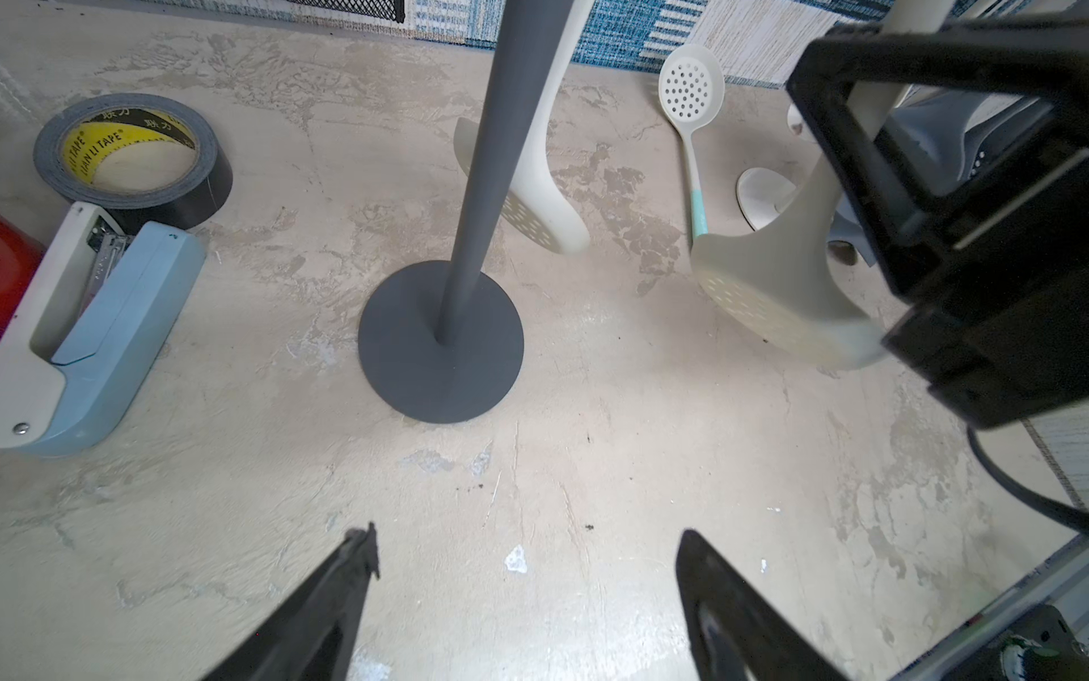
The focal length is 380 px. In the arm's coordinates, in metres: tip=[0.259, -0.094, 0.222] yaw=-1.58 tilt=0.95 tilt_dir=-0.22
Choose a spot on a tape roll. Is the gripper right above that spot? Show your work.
Tape roll: pixel (104, 123)
Spot straight below the gripper: (446, 534)
Gap right in the picture ≈ -0.279 m
Gap up in the picture ≈ 0.262 m
Picture right, in the arm's axes = (cos(yaw), sin(yaw)) = (cos(-1.58), sin(-1.58)) = (-0.009, -1.000)
Picture up, in the arm's axes = (-sin(yaw), cos(yaw)) = (1.000, -0.009)
Move = gap right × picture right + gap up × picture up = -0.279 × (-0.009, -1.000) + 0.262 × (1.000, -0.009) = (0.265, 0.277) m
Goal = tip + move = (0.259, -0.094) + (0.265, 0.277) = (0.524, 0.183) m
Length of the move = √(0.265² + 0.277²) = 0.383 m
Lined up (within 0.02 m)? 0.383 ≥ 0.02, so no
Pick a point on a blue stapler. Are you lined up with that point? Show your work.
Blue stapler: pixel (104, 299)
Spot straight below the gripper: (446, 534)
Gap right in the picture ≈ -0.222 m
Gap up in the picture ≈ 0.124 m
Picture right, in the arm's axes = (cos(yaw), sin(yaw)) = (cos(-1.58), sin(-1.58)) = (-0.009, -1.000)
Picture up, in the arm's axes = (-sin(yaw), cos(yaw)) = (1.000, -0.009)
Move = gap right × picture right + gap up × picture up = -0.222 × (-0.009, -1.000) + 0.124 × (1.000, -0.009) = (0.126, 0.221) m
Goal = tip + move = (0.259, -0.094) + (0.126, 0.221) = (0.385, 0.127) m
Length of the move = √(0.126² + 0.221²) = 0.254 m
Lined up (within 0.02 m)? 0.254 ≥ 0.02, so no
